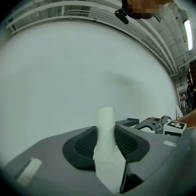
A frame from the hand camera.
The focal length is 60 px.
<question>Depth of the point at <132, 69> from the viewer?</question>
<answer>around 434 mm</answer>
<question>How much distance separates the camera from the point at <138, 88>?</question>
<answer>around 399 mm</answer>
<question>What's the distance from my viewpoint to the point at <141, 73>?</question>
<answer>around 462 mm</answer>
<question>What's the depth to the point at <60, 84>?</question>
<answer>around 263 mm</answer>
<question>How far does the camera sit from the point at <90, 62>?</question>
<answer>around 330 mm</answer>
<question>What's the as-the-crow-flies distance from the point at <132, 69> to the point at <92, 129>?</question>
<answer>around 566 mm</answer>
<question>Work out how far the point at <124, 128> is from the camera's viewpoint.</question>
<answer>around 87 mm</answer>
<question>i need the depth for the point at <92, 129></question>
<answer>around 102 mm</answer>
